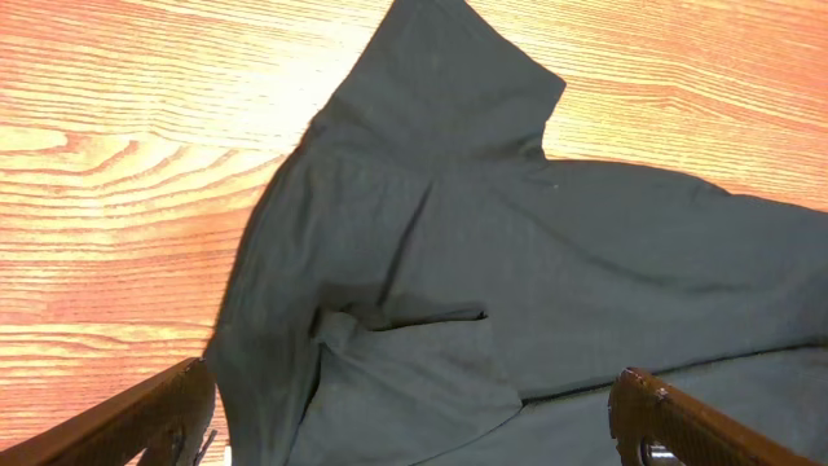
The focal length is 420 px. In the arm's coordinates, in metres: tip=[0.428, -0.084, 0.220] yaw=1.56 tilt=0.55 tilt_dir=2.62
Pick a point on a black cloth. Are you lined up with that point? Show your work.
Black cloth: at (467, 272)
Where the gripper would land: (326, 283)
Gap right in the picture ≈ 0.112 m
Gap up in the picture ≈ 0.007 m
Picture right, in the arm's axes = (cos(yaw), sin(yaw)) = (cos(1.56), sin(1.56)) = (0.011, 1.000)
Picture up, in the arm's axes = (-sin(yaw), cos(yaw)) = (-1.000, 0.011)
Move = gap right × picture right + gap up × picture up = 0.112 × (0.011, 1.000) + 0.007 × (-1.000, 0.011) = (-0.006, 0.112) m
New position = tip + move = (0.428, -0.084) + (-0.006, 0.112) = (0.422, 0.028) m
Length of the move = √((-0.006)² + 0.112²) = 0.112 m
Lined up (within 0.02 m)? 0.112 ≥ 0.02, so no
